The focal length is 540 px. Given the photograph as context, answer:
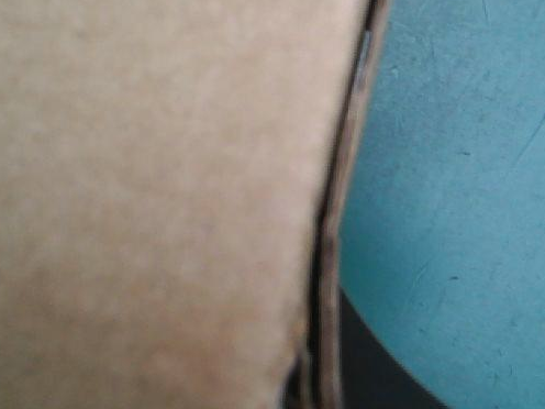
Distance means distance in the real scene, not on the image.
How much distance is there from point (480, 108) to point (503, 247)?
62 millimetres

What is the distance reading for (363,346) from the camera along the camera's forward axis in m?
0.091

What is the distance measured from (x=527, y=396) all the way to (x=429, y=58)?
0.504ft

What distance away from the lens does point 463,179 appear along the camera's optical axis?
0.784 feet

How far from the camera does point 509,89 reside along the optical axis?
0.235m

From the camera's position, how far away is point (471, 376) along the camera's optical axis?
24.2 centimetres

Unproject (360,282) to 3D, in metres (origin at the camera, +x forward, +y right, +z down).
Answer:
(0.246, 0.040, 0.035)

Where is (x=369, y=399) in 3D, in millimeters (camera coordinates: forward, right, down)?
(75, 13, 26)

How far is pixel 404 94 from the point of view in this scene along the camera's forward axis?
0.241 metres

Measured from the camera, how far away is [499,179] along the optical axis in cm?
23.7

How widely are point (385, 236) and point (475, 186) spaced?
4.5cm

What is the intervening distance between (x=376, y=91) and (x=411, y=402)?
18.7cm

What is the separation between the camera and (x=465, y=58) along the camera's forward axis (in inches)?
9.34

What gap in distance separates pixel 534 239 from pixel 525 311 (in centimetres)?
3.2

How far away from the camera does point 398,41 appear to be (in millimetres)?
240

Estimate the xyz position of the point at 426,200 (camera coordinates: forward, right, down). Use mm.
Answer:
(241, 69, -2)

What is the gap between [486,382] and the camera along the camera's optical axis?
0.241 metres
